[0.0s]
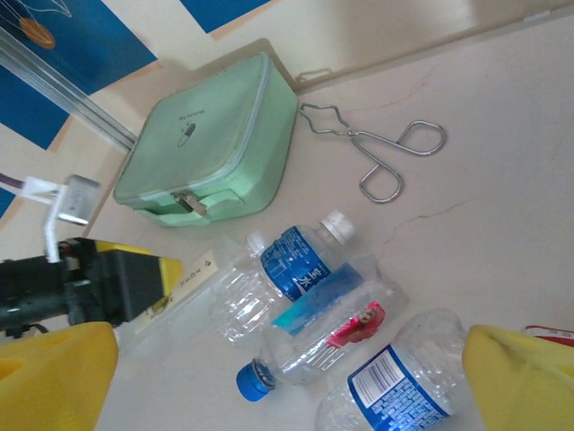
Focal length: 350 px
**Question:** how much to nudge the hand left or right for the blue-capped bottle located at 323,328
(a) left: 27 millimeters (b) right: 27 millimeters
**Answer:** b

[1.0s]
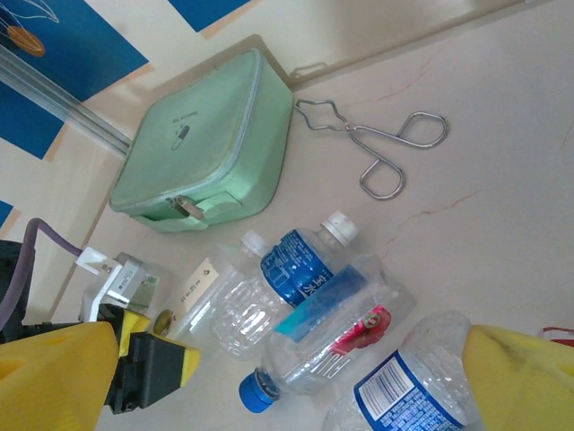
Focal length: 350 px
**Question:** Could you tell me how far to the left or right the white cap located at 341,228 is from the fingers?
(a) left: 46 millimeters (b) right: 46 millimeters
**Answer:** b

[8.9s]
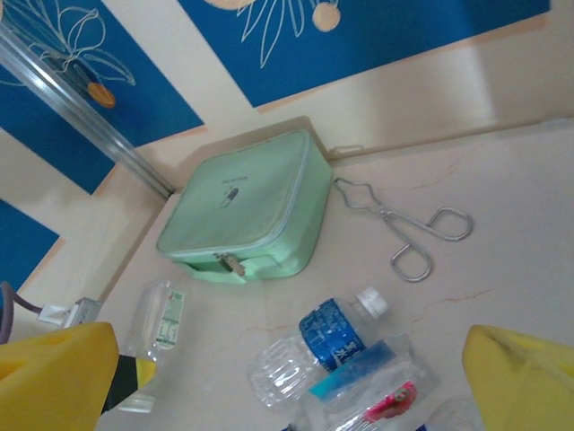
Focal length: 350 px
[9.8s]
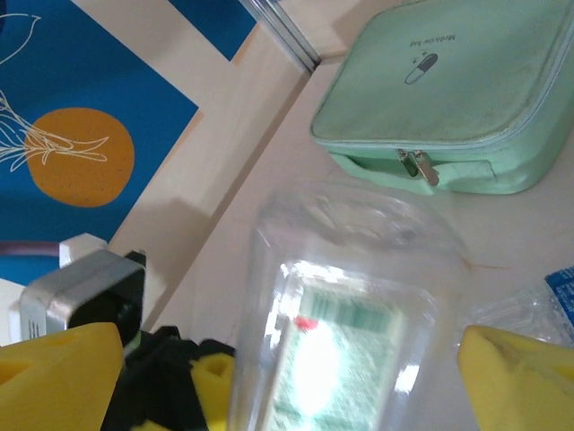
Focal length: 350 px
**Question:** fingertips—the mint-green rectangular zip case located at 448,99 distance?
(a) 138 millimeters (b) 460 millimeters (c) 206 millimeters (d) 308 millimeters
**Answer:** d

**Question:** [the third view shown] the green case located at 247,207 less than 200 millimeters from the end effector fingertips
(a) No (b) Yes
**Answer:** a

